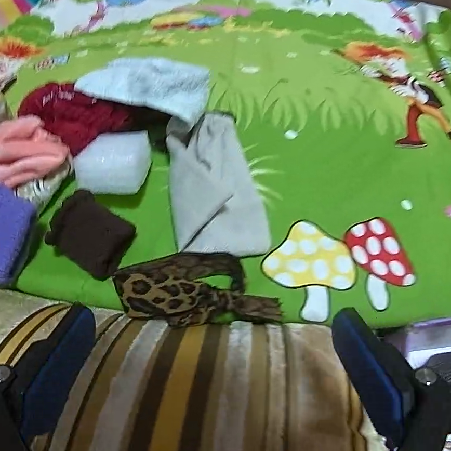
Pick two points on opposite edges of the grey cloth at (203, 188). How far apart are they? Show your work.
Real size ≈ 6.1 cm
Edges: (169, 193), (253, 181)
Apparent size = √((253 − 169)² + (193 − 181)²) = 85 px
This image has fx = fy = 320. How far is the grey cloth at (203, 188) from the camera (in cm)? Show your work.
Distance = focal length × real size / apparent size = 320 × 6.1 / 85 = 23.0 cm
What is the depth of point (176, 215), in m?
0.212
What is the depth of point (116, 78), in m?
0.253
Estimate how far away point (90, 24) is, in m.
0.488
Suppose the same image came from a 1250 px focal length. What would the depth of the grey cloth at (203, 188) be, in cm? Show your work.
Distance = focal length × real size / apparent size = 1250 × 6.1 / 85 = 89.7 cm
